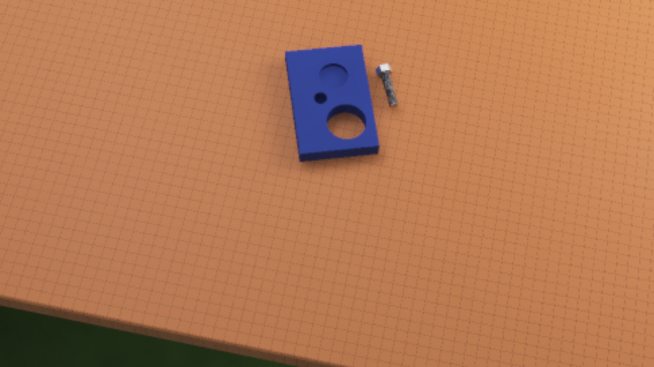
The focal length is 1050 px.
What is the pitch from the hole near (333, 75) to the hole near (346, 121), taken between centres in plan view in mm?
58
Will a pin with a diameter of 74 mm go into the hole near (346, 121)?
No.
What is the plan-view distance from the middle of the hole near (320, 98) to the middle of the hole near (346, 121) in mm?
39
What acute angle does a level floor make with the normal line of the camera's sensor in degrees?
64
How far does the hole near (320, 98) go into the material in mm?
13
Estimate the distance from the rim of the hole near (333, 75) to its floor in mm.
6
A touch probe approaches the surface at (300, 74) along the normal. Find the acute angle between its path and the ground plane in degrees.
90
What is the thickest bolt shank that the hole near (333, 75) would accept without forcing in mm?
31
